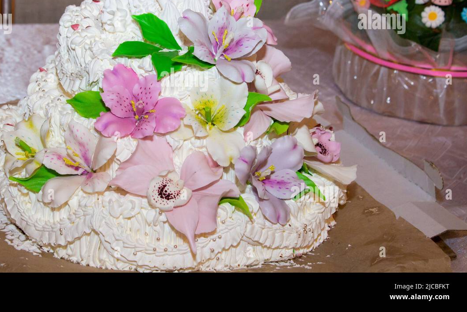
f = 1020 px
Prompt: open gripper how much for the white sugar lily at (219,118)? Give it in centimeters. Roughly is fine.
Response: Approximately 6cm.

Prompt: camera to the white sugar lily at (219,118) distance pls
Give it in centimeters. Roughly is fine.
Response: The depth is 109cm.

Prompt: Estimate the camera's range to the sugar flower decoration at (176,187). Give it in centimeters. Roughly is fine.
Response: Around 107cm.

Prompt: What is the longest measurement of the white sugar lily at (219,118)? Give it in centimeters. Roughly is fine.
Response: 9cm or so.

